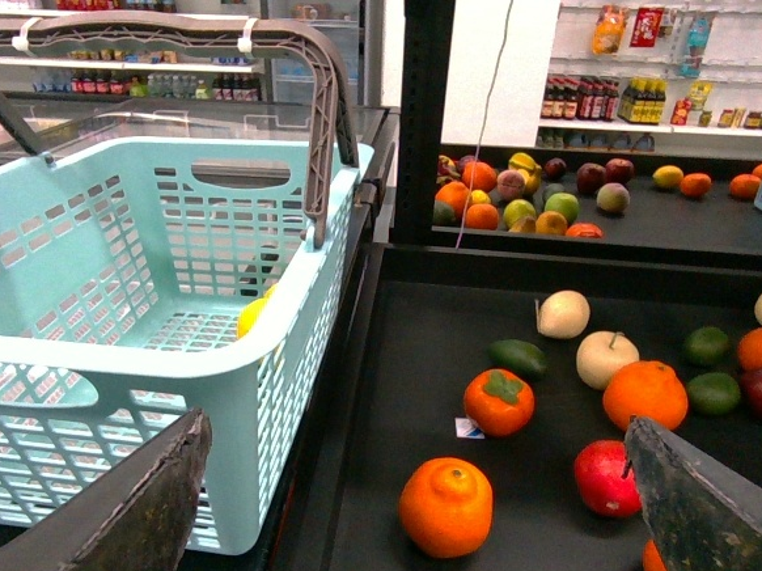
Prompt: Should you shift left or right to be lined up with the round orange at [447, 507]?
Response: right

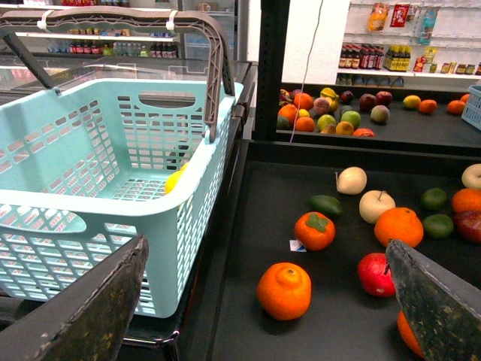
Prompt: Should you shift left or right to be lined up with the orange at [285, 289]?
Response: right

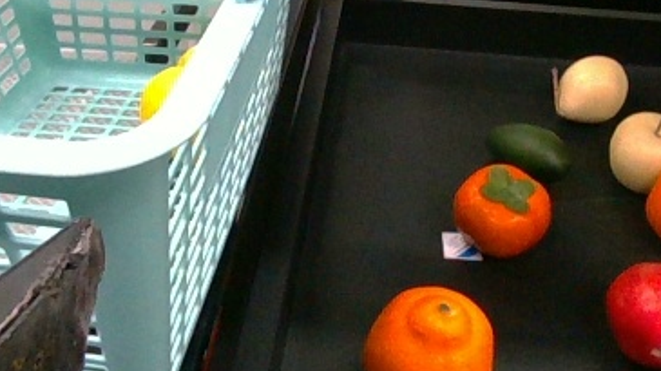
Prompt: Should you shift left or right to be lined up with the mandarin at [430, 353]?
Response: right

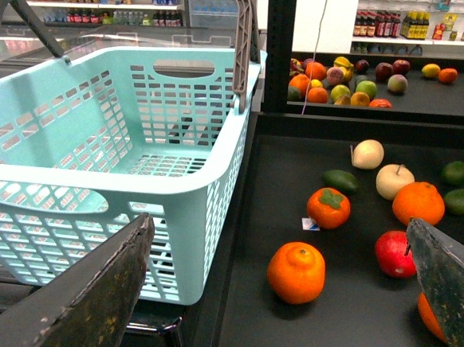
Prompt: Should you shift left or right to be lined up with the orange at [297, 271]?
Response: right

